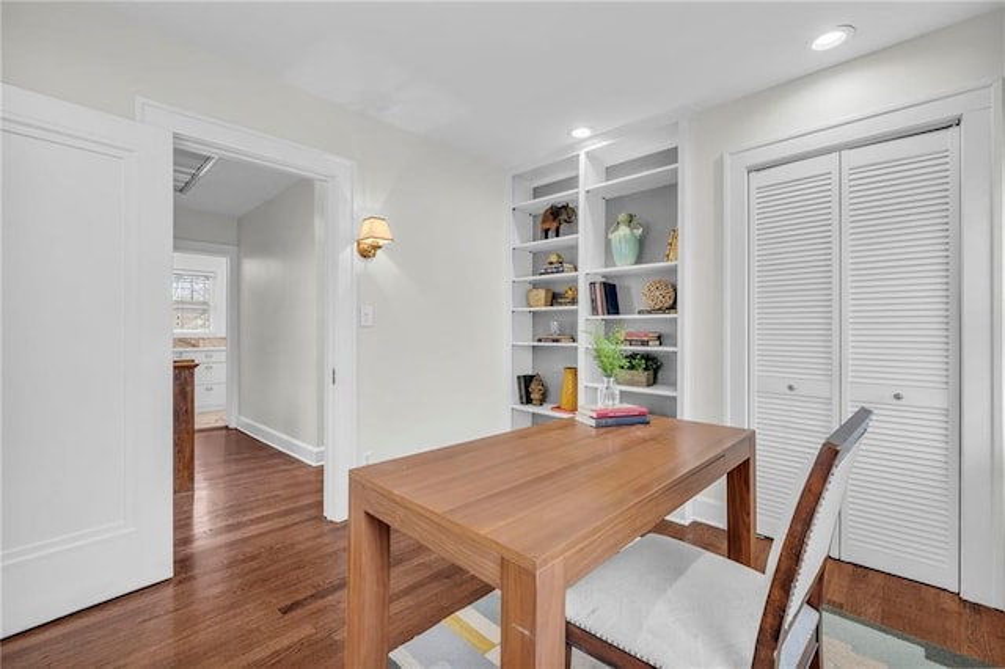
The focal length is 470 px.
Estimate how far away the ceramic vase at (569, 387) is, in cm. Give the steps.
Endpoints: (569, 366), (568, 412)
Actual size ≈ 34.5 cm
Apparent size = √((569 - 568)² + (412 - 366)²) = 46 px
Depth = focal length · actual size / apparent size = 470 · 34.5 / 46 = 352.5 cm
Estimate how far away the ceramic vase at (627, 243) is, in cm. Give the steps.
Endpoints: (624, 212), (624, 266)
Actual size ≈ 36.1 cm
Apparent size = 266 - 212 = 54 px
Depth = focal length · actual size / apparent size = 470 · 36.1 / 54 = 314.2 cm
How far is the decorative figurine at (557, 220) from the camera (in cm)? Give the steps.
Endpoints: (540, 220), (575, 220)
Actual size ≈ 27.9 cm
Apparent size = 575 - 540 = 35 px
Depth = focal length · actual size / apparent size = 470 · 27.9 / 35 = 374.7 cm
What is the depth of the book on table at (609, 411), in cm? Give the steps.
Endpoints: (578, 412), (647, 409)
Actual size ≈ 27.3 cm
Apparent size = √((647 - 578)² + (412 - 409)²) = 69 px
Depth = focal length · actual size / apparent size = 470 · 27.3 / 69 = 186.0 cm
